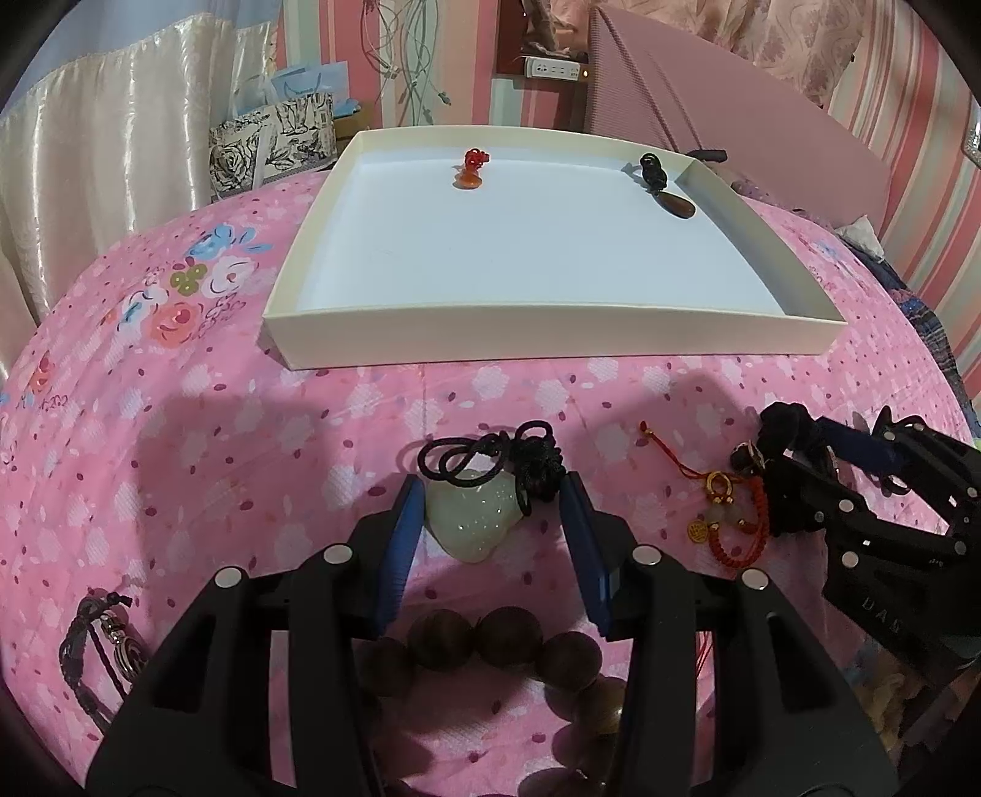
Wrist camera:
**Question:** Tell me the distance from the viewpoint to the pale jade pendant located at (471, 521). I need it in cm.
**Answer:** It's 11.7 cm away.

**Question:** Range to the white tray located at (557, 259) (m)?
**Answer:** I'd estimate 0.210 m.

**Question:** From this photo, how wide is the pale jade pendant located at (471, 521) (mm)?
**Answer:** I'd put it at 31 mm.

